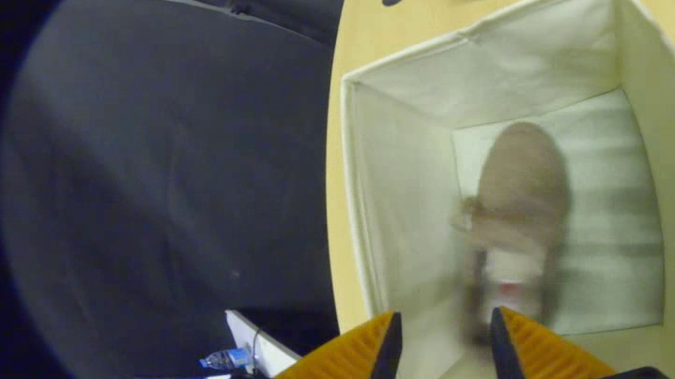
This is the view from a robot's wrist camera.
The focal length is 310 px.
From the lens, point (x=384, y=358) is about 10 cm away.
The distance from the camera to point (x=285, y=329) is 86 cm.
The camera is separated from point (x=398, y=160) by 23 cm.
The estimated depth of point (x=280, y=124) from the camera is 86 cm.
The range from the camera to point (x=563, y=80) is 18 cm.
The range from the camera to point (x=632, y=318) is 15 cm.
